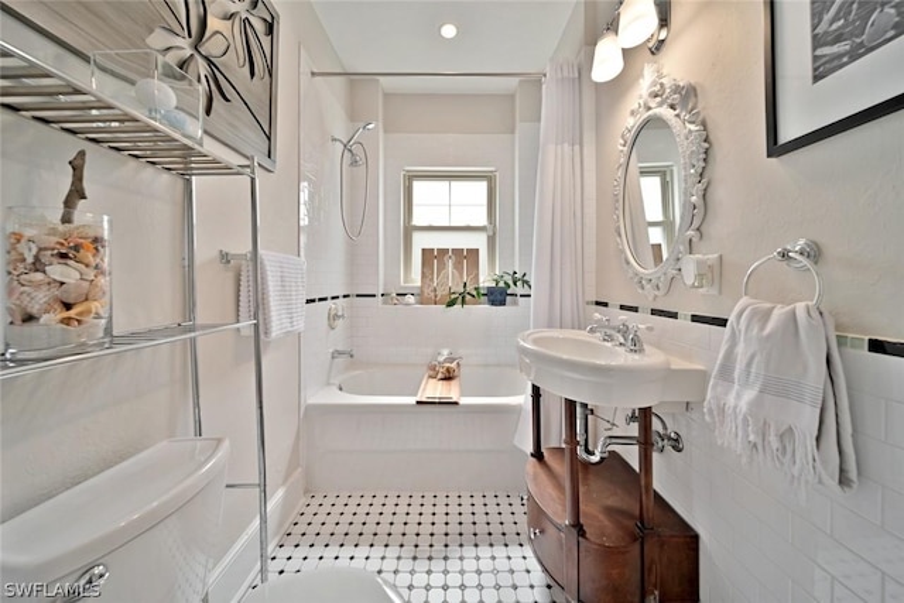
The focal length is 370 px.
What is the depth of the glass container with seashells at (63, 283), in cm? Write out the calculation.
Opposite edges: (54, 209), (54, 354)
Physical size ≈ 24.9 cm
Apparent size = 354 - 209 = 145 px
Depth = focal length × physical size / apparent size = 370 × 24.9 / 145 = 63.5 cm
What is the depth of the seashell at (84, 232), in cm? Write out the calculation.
Opposite edges: (68, 231), (105, 232)
Physical size ≈ 6.8 cm
Apparent size = √((105 - 68)² + (232 - 231)²) = 37 px
Depth = focal length × physical size / apparent size = 370 × 6.8 / 37 = 68.0 cm
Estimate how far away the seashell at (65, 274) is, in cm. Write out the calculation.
Opposite edges: (45, 267), (80, 278)
Physical size ≈ 6.4 cm
Apparent size = √((80 - 45)² + (278 - 267)²) = 37 px
Depth = focal length × physical size / apparent size = 370 × 6.4 / 37 = 64.0 cm
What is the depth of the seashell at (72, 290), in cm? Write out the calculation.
Opposite edges: (58, 295), (89, 288)
Physical size ≈ 5.7 cm
Apparent size = √((89 - 58)² + (295 - 288)²) = 32 px
Depth = focal length × physical size / apparent size = 370 × 5.7 / 32 = 65.9 cm
